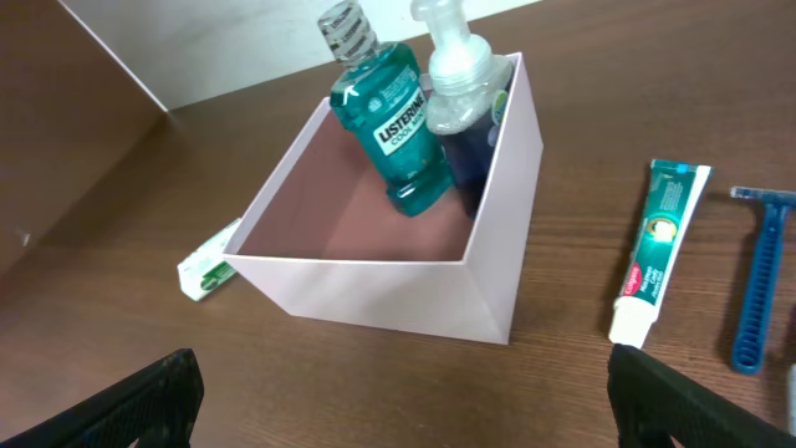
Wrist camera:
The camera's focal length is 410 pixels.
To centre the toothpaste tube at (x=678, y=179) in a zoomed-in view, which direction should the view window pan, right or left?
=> Right
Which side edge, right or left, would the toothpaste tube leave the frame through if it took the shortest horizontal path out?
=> Right
